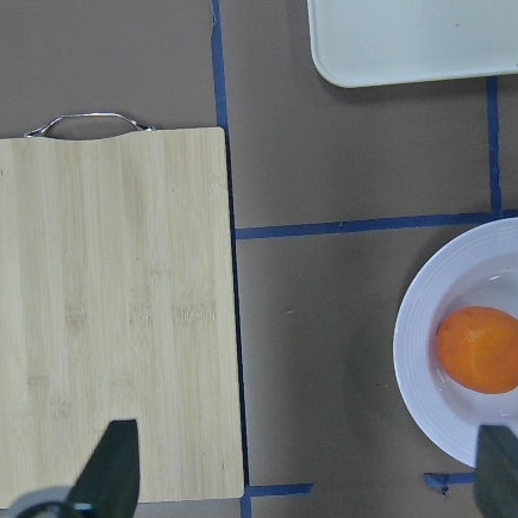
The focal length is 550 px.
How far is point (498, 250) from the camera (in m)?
0.471
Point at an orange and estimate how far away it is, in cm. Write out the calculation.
Location: (485, 347)
Endpoints: (465, 386), (501, 313)
Size in pixels = sqrt((501 - 465)^2 + (386 - 313)^2) = 81 px
True size ≈ 6.7 cm
Distance = focal length * true size / size in pixels = 550 * 6.7 / 81 = 45.5 cm
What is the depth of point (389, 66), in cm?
49.2
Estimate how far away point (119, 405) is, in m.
0.504
